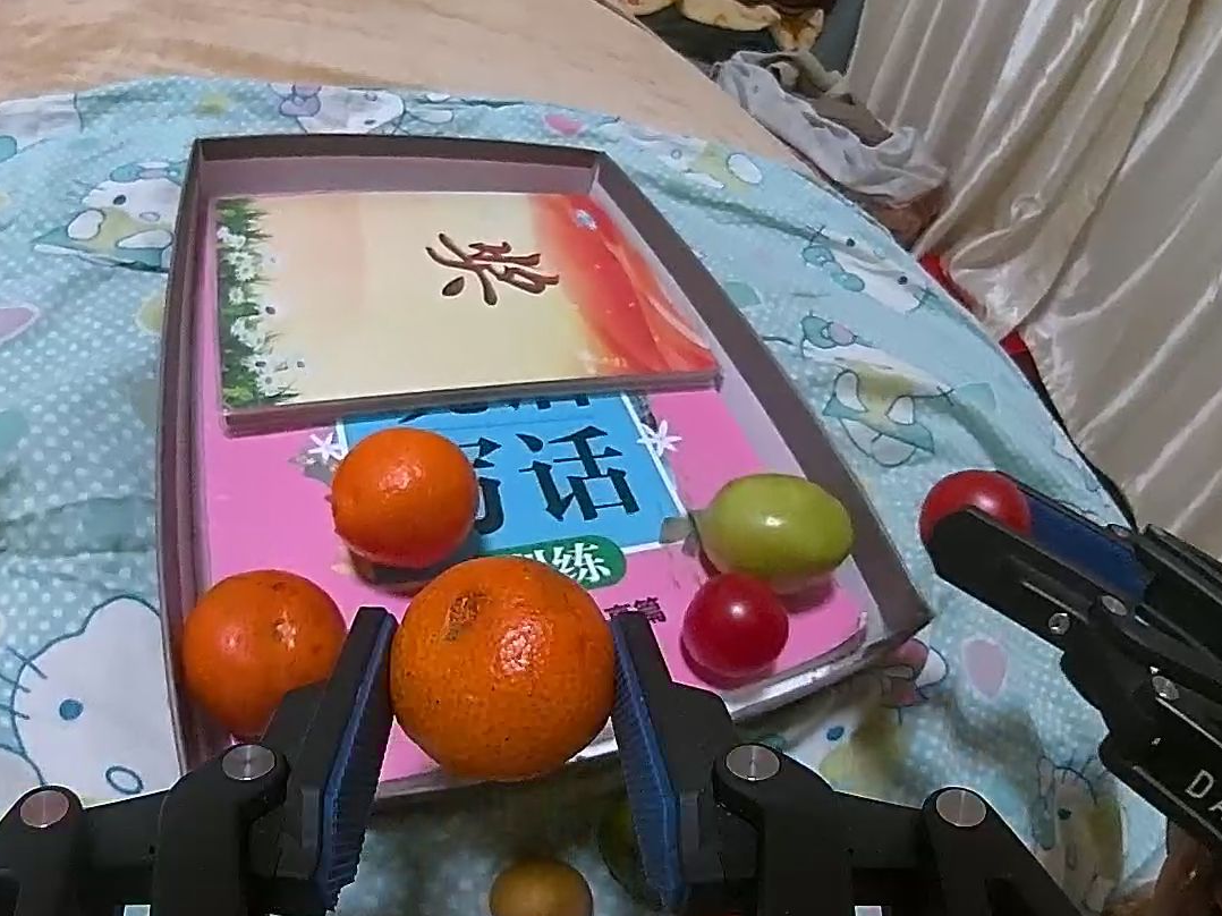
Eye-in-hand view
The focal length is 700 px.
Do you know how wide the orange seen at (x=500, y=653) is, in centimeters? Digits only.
3.5
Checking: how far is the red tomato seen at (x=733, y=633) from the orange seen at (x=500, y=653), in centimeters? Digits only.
11.2
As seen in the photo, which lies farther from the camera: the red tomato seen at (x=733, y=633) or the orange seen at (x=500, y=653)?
red tomato
